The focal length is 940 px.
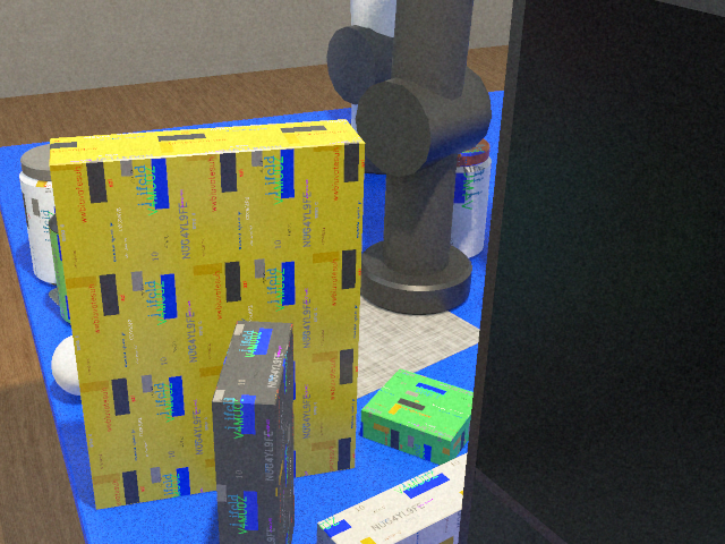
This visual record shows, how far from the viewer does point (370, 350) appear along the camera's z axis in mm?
929

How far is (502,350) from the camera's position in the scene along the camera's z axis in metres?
0.400

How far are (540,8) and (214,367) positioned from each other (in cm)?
42.8

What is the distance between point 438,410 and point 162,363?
9.71 inches

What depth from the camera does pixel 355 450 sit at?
0.762m

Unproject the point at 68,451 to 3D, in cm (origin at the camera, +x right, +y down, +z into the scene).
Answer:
(-24.4, 14.9, 78.0)

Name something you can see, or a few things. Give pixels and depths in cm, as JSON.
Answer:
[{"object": "box", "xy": [255, 435], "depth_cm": 55.8}]

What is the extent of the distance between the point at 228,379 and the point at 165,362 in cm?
12.4

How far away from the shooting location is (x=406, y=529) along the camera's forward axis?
25.88 inches

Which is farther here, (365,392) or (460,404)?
(365,392)

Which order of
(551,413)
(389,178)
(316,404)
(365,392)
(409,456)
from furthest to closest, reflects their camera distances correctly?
(389,178) > (365,392) > (409,456) > (316,404) > (551,413)

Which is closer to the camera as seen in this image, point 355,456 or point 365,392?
point 355,456

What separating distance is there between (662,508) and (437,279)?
596 millimetres

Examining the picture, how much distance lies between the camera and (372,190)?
4.221ft

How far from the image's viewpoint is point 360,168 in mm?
647

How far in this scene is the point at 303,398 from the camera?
724mm

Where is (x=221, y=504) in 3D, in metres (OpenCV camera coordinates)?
(-0.088, 0.145, 0.584)

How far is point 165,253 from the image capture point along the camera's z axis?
63.6 cm
